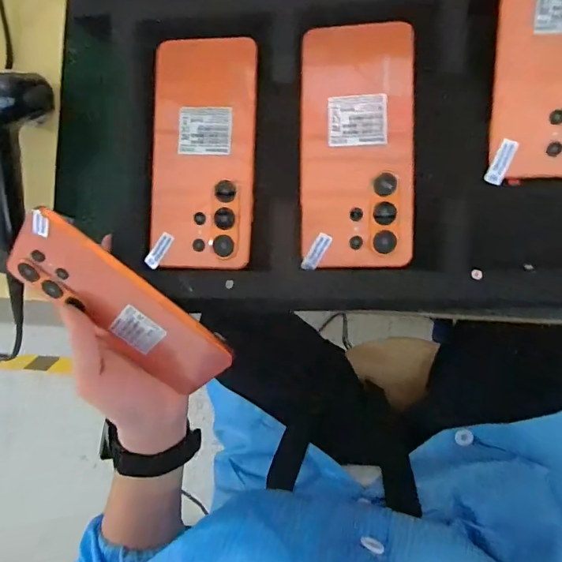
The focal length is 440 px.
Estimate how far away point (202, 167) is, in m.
0.319
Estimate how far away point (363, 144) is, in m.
0.307
